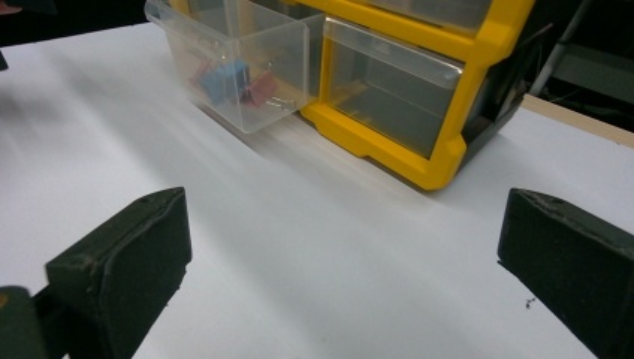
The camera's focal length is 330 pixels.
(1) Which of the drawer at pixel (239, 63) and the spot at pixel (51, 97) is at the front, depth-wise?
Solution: The drawer at pixel (239, 63)
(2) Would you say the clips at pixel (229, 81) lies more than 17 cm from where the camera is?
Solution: Yes
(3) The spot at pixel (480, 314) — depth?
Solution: 19.2 cm
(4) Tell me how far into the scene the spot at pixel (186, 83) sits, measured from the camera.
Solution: 31.1 cm
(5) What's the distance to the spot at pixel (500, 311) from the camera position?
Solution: 19.4 cm
